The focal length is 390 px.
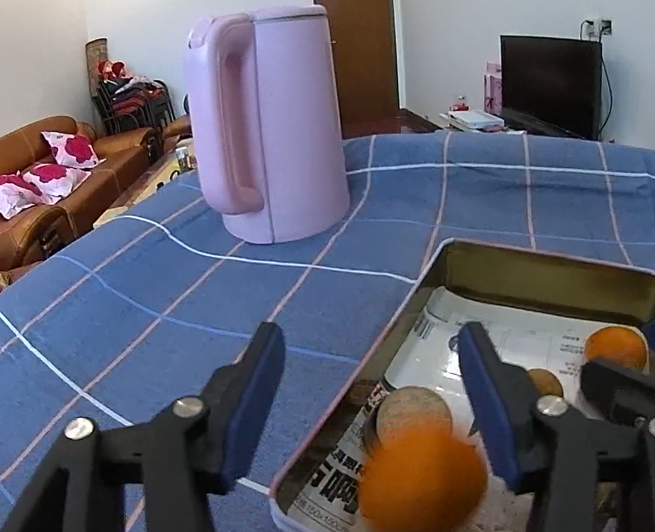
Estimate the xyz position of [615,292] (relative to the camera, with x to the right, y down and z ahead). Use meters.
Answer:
(0.177, 0.021, 0.195)

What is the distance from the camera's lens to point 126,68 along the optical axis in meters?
3.474

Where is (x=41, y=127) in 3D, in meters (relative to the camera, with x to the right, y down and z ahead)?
(-2.286, -1.001, 2.323)

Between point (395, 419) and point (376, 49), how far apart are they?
4.389m

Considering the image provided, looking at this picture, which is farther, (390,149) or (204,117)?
(390,149)

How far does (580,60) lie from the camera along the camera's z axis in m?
1.188

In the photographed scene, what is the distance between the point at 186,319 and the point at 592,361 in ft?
0.834

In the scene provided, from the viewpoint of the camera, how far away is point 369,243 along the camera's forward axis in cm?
34.4

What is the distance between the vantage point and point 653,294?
0.574 ft

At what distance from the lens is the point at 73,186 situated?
6.507ft

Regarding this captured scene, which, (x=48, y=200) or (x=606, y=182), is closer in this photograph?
(x=606, y=182)

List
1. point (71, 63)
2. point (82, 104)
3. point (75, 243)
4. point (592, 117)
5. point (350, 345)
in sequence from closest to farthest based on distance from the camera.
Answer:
point (350, 345) < point (75, 243) < point (592, 117) < point (71, 63) < point (82, 104)

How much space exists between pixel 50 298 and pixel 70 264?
0.043 metres

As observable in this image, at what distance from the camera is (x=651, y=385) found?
90mm

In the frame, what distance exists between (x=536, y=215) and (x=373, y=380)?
0.257 meters

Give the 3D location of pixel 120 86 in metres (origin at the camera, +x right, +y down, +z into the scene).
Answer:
(-2.100, -1.695, 3.177)

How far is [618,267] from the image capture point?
0.610 ft

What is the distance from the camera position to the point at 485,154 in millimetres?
379

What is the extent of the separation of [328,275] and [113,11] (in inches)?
181.18

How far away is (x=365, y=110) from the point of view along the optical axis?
13.507ft

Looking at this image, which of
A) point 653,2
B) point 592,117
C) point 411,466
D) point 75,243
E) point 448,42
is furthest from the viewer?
point 448,42

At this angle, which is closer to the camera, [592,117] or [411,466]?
[411,466]

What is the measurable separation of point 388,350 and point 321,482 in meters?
0.073
